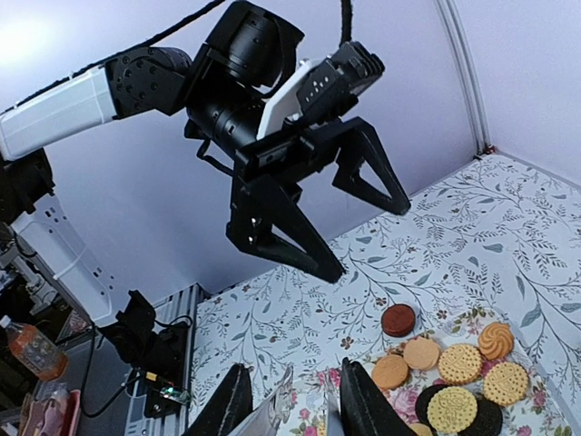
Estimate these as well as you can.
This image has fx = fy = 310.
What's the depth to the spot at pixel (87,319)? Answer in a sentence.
The range from the camera to the spot at pixel (87,319) is 62.4 cm.
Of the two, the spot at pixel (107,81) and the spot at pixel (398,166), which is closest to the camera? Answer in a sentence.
Checking the spot at pixel (107,81) against the spot at pixel (398,166), the one with less depth is the spot at pixel (107,81).
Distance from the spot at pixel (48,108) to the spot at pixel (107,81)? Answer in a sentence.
The spot at pixel (107,81) and the spot at pixel (48,108) sit about 8.3 cm from each other.
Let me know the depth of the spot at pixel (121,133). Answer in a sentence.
The spot at pixel (121,133) appears at a camera distance of 50.1 cm.
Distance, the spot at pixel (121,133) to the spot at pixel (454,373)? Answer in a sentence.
Measured in 3D, the distance from the spot at pixel (121,133) to the spot at pixel (454,373) is 62.5 cm.
